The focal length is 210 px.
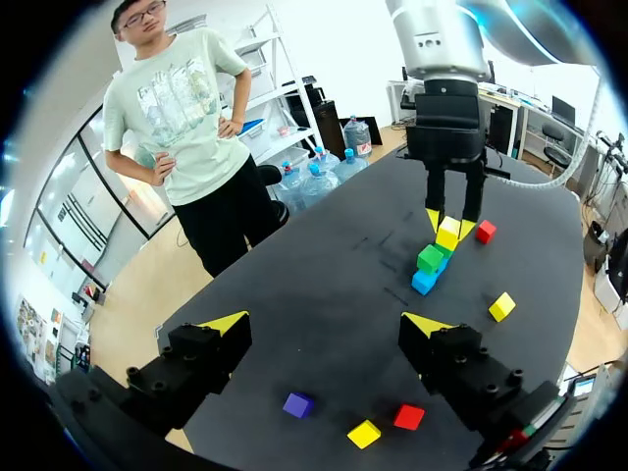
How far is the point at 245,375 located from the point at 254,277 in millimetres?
205

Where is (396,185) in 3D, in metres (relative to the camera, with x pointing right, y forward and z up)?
(0.186, 0.492, 0.138)

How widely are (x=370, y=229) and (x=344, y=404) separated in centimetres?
33.1

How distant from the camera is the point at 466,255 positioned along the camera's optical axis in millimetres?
316

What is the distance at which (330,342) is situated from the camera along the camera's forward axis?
29.1 centimetres

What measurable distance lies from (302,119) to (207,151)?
137.3cm

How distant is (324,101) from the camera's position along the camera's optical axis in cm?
163.3

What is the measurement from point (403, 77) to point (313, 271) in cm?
274.9

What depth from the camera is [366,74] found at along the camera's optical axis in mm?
1872

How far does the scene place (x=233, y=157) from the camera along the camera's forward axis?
0.59 meters

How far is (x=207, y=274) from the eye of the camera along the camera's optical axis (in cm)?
156.8

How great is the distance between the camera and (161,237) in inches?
90.53

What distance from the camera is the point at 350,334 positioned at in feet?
0.96

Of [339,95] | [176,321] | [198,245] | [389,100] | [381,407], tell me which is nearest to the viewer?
[381,407]

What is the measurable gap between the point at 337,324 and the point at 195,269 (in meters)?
1.81

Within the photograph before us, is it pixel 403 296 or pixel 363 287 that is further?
pixel 363 287

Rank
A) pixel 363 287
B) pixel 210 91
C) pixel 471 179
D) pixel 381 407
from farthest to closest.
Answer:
1. pixel 210 91
2. pixel 363 287
3. pixel 381 407
4. pixel 471 179

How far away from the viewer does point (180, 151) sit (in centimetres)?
43.4

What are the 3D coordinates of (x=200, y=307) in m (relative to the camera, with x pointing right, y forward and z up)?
(-0.281, 0.393, -0.155)

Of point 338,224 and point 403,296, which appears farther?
point 338,224

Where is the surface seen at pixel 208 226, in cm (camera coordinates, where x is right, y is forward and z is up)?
(-37.7, 60.1, 4.5)

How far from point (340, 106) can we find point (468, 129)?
2.36 metres
